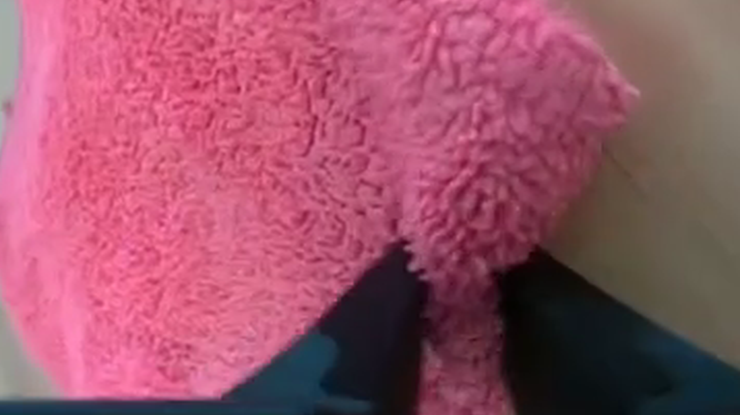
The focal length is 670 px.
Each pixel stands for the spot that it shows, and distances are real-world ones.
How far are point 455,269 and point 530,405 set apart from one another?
0.020 m

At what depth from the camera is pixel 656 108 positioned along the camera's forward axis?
3.25 inches

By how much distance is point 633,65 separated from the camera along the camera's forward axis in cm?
8.3

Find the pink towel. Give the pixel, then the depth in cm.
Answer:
[453, 252], 9.5 cm

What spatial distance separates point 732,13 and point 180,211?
0.385 feet

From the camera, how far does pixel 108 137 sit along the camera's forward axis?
0.539ft

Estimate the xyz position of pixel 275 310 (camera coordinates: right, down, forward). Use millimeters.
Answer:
(-18, 20, 135)

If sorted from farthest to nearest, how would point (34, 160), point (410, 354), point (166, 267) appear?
1. point (34, 160)
2. point (166, 267)
3. point (410, 354)

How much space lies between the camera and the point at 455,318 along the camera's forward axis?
9.9 cm

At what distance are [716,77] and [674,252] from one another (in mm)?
23

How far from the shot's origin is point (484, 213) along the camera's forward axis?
92 mm

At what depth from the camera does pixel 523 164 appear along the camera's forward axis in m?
0.090

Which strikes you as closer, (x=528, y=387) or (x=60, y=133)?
(x=528, y=387)

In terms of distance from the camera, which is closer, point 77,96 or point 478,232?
point 478,232

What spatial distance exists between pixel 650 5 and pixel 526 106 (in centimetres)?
2.0

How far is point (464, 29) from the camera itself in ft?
0.304

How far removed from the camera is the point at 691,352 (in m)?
0.067

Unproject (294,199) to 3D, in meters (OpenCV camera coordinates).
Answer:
(-0.014, -0.002, 0.128)
